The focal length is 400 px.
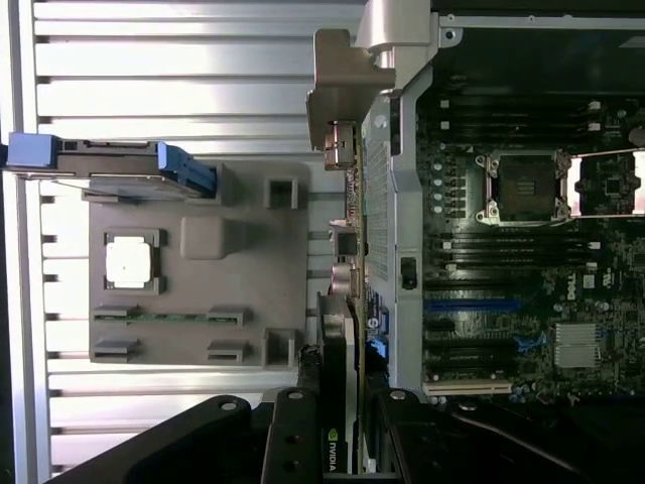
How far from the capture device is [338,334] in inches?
5.43

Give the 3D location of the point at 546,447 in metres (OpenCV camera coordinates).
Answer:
(0.048, 0.042, 0.083)

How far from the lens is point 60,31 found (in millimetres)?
397

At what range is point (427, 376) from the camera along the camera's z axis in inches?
15.41

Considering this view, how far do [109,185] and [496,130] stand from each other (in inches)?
13.74

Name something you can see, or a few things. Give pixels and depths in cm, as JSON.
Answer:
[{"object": "gpu", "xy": [339, 373], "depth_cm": 13.4}]

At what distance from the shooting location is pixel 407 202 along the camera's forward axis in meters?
0.240

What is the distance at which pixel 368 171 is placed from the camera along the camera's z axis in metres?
0.352

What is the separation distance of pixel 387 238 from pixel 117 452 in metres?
0.212

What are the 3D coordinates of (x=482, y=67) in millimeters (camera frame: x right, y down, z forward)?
(130, -146, 319)

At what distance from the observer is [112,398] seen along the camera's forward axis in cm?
40.9

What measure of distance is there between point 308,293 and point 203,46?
0.273 meters

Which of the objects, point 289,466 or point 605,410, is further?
point 605,410

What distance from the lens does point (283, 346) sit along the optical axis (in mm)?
385

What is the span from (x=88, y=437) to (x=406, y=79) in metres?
0.454

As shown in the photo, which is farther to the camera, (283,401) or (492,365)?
(492,365)

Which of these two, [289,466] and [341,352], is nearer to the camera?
[289,466]

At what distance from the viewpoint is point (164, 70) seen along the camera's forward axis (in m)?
0.399
